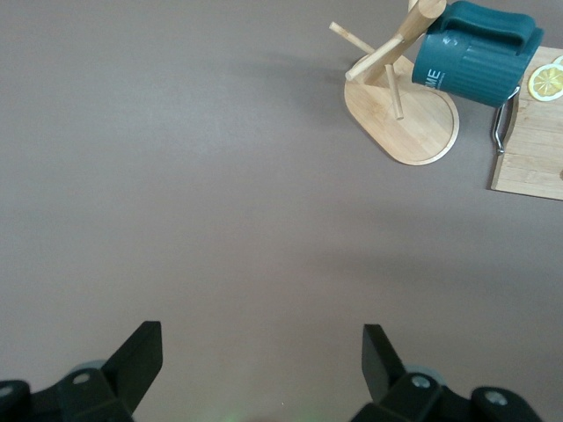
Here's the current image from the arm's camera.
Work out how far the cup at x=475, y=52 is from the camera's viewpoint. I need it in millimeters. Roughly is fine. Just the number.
320

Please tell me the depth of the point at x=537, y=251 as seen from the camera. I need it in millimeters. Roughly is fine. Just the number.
618

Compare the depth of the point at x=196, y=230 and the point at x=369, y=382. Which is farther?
point at x=196, y=230

